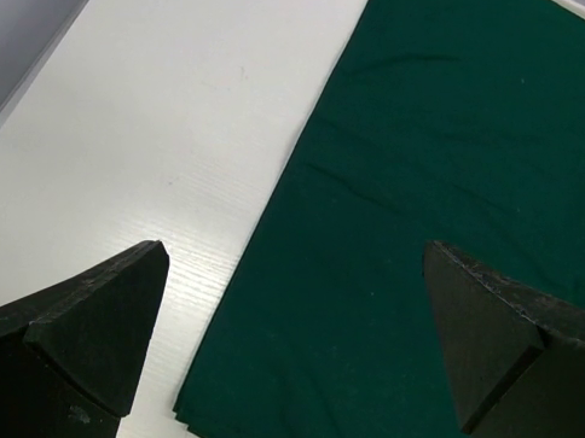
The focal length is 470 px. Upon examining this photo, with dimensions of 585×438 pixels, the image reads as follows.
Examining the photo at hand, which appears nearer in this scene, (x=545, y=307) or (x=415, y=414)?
(x=545, y=307)

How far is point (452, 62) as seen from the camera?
1.678ft

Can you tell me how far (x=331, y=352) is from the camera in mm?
408

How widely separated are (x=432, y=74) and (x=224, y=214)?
0.896 feet

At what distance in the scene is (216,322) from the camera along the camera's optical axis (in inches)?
15.75

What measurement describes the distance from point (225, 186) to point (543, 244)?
1.062 feet

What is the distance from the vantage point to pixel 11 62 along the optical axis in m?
0.426

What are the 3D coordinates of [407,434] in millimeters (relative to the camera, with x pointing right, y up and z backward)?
(98, -182, -401)

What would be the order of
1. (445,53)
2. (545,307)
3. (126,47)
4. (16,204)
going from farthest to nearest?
(445,53), (126,47), (16,204), (545,307)

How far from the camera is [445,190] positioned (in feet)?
1.535

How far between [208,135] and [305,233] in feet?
0.421

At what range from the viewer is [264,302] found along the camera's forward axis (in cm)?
41.0

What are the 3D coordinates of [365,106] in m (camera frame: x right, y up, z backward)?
(0.075, 0.115, -0.477)

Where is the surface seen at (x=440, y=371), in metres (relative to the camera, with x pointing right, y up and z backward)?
(0.132, -0.135, -0.420)

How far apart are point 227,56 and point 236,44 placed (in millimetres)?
17

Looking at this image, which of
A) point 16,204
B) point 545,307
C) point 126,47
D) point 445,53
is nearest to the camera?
point 545,307

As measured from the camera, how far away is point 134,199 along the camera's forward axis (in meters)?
0.416

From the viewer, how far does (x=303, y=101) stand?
46.8cm

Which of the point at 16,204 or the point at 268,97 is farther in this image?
the point at 268,97

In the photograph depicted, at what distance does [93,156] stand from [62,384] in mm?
363

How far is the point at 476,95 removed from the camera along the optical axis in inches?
19.87

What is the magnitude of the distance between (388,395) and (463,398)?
0.313 m

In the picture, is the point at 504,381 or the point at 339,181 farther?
the point at 339,181
